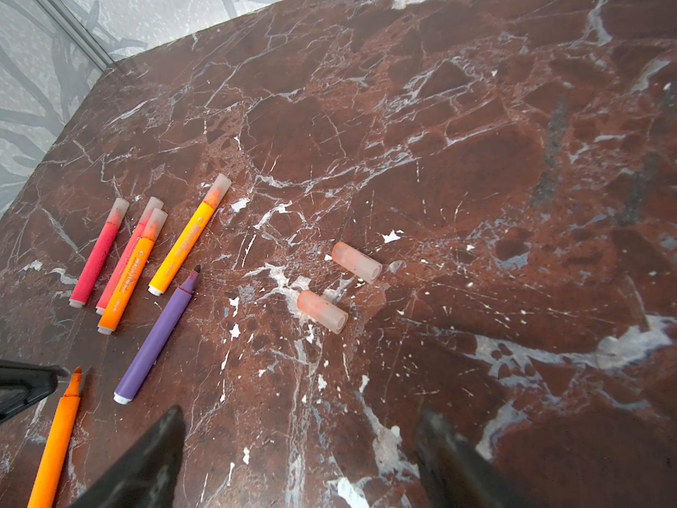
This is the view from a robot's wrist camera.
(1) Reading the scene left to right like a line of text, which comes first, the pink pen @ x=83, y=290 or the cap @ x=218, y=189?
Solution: the pink pen
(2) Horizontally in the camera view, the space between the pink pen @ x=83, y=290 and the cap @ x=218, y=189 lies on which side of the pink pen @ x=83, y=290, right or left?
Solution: right
